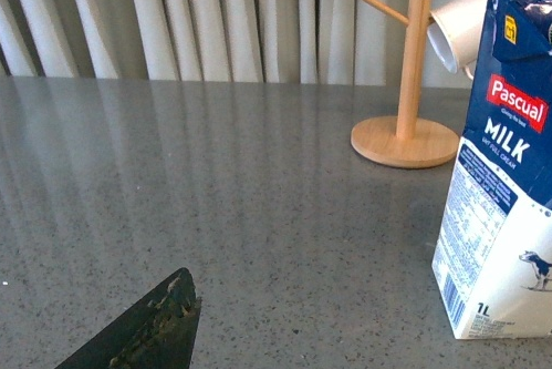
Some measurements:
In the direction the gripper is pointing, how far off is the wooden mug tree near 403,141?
0.386 m
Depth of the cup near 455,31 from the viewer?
0.434 m
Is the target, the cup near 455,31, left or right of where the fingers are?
Right
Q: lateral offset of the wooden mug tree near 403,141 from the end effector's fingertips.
0.073 m right
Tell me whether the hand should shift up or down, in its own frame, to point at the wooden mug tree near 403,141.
Down
